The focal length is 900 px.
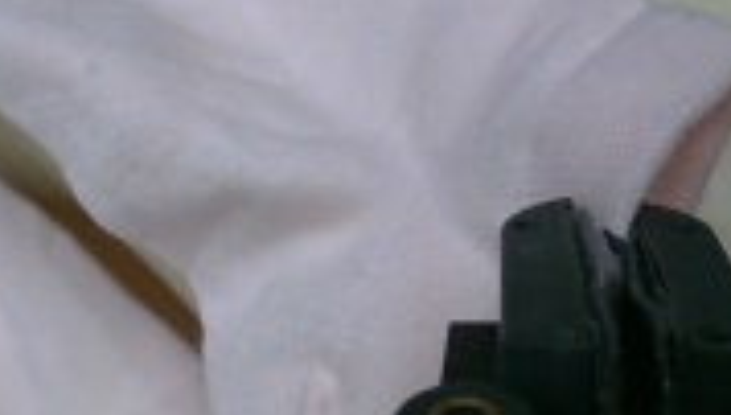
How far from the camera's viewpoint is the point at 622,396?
8.6 cm

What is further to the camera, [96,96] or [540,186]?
[96,96]

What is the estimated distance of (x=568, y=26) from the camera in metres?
0.115

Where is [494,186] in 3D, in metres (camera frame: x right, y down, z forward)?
(0.017, -0.003, 0.113)

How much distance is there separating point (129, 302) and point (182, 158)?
0.074 metres

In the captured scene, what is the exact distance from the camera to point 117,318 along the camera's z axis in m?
0.200

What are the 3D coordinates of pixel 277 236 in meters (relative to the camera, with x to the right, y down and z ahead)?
(-0.012, 0.004, 0.130)

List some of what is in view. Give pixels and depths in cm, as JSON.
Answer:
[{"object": "sock", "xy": [268, 39], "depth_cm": 15.3}]

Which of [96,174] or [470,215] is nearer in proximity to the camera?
[470,215]

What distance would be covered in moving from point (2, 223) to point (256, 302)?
0.114m

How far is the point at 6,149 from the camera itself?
22.7 centimetres

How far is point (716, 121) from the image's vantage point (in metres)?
0.112

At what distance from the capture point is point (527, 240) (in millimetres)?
92

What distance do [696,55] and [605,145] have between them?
0.058ft

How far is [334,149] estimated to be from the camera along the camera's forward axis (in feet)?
0.433

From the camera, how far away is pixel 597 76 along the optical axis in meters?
0.108
